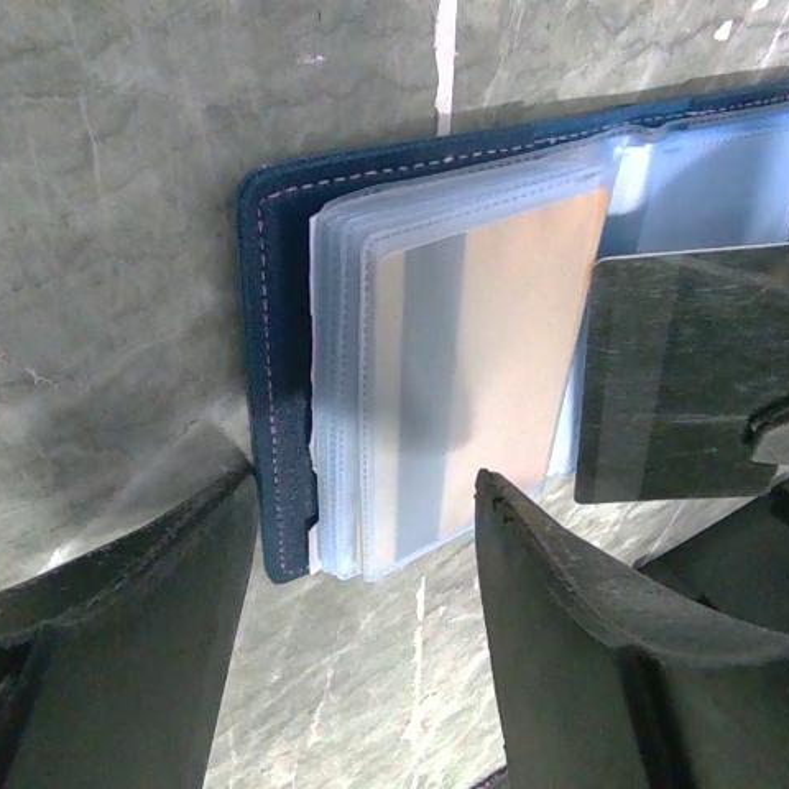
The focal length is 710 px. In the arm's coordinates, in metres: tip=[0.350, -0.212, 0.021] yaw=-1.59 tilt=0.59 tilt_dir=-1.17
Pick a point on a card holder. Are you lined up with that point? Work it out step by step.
Card holder: pixel (285, 189)
Where the gripper would land: (358, 482)
Error right in the image: about -0.008 m
Error up in the image: about 0.063 m
Image right, in the arm's axes = (cos(yaw), sin(yaw)) = (cos(-1.59), sin(-1.59)) = (-0.019, -1.000)
Image up, in the arm's axes = (-sin(yaw), cos(yaw)) = (1.000, -0.019)
Move = error right * image right + error up * image up = -0.008 * (-0.019, -1.000) + 0.063 * (1.000, -0.019) = (0.063, 0.007) m
Target = tip + move = (0.350, -0.212) + (0.063, 0.007) = (0.413, -0.205) m
Distance to move = sqrt(0.063^2 + 0.007^2) = 0.063 m
Lined up (within 0.02 m)? 0.063 >= 0.02, so no
